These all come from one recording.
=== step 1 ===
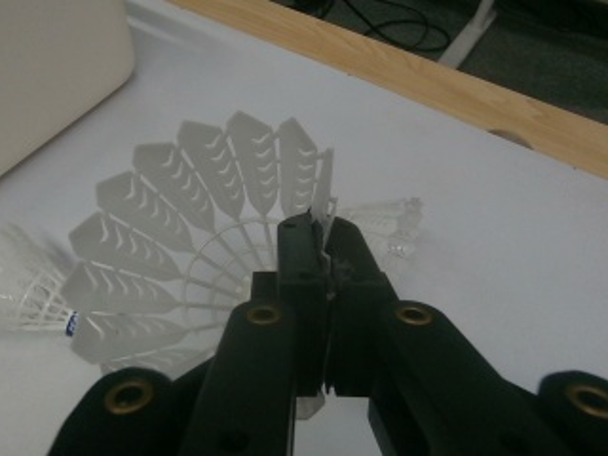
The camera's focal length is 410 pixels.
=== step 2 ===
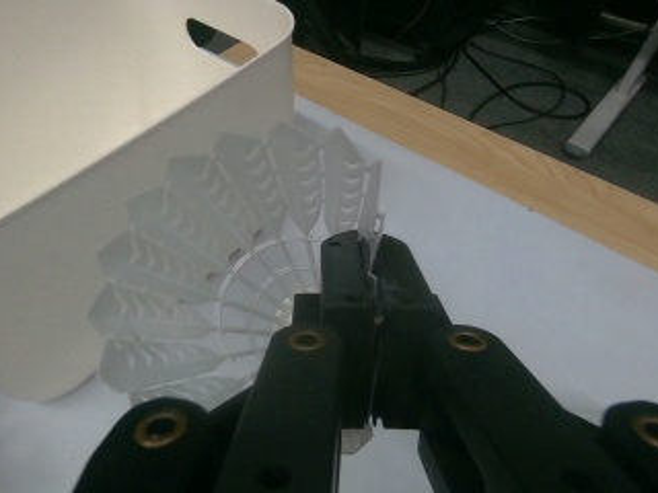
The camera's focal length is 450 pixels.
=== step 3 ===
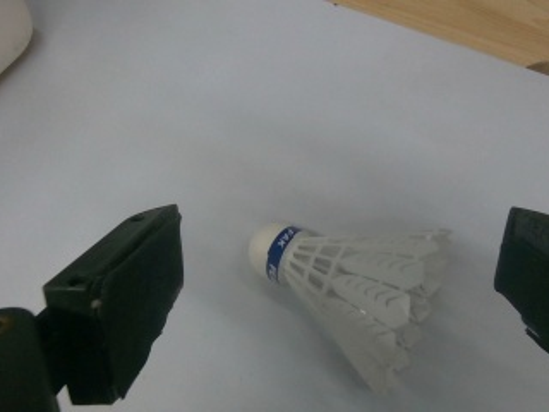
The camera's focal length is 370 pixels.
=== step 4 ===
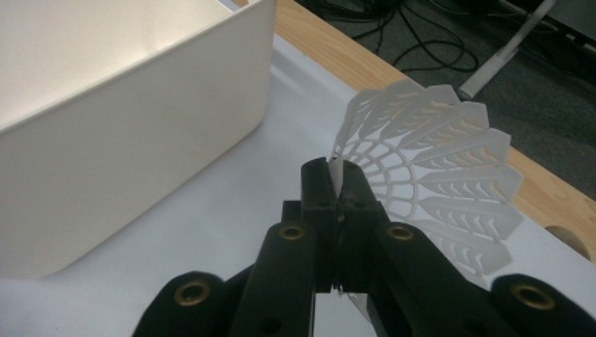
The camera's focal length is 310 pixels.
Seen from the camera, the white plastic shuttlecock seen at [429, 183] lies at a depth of 163 mm.
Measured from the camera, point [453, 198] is 158 mm away.
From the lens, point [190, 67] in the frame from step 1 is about 374 mm away.
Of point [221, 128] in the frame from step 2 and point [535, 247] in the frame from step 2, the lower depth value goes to point [221, 128] in the frame from step 2.
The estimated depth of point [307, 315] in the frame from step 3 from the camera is 166 mm.
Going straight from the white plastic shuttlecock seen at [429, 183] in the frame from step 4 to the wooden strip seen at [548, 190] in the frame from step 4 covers 284 mm.
